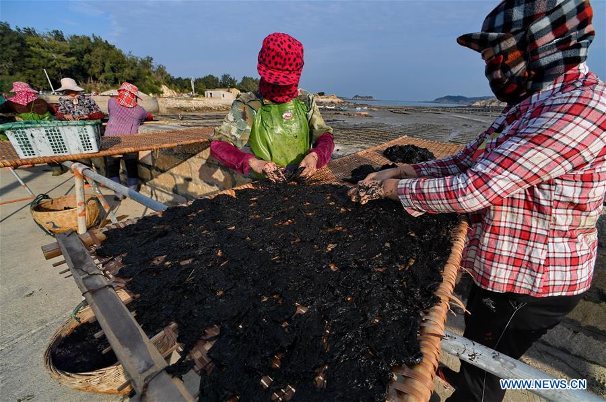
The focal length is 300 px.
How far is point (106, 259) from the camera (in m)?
1.290
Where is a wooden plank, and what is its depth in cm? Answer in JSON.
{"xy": [121, 327], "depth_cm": 95.7}
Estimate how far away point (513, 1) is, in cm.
118.0
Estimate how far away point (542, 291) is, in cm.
132.3
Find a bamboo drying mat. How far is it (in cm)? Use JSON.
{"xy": [433, 318], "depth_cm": 101.6}
